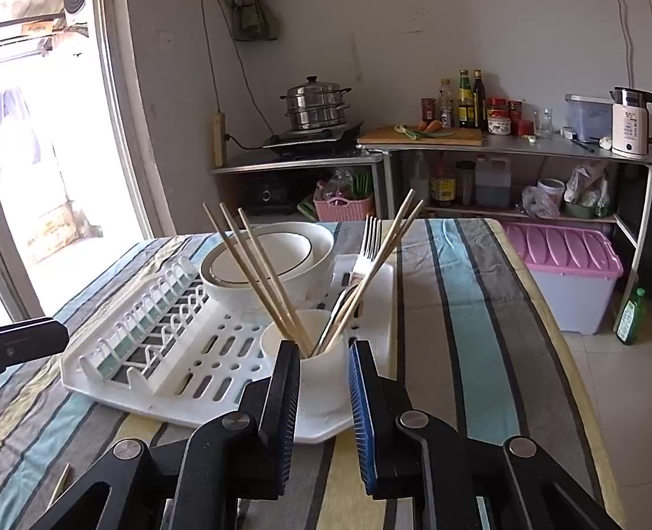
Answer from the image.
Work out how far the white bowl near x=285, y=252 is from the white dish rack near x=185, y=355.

16.8 cm

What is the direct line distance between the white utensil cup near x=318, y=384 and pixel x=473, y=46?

154.0 cm

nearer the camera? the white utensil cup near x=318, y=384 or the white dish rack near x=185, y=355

The white utensil cup

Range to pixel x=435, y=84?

136.3 cm

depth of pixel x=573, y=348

110.0 cm

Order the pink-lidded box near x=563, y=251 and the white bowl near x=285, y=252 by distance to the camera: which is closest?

The white bowl

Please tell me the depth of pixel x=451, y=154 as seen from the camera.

140.9 cm

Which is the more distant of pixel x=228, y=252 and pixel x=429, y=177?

Pixel x=429, y=177

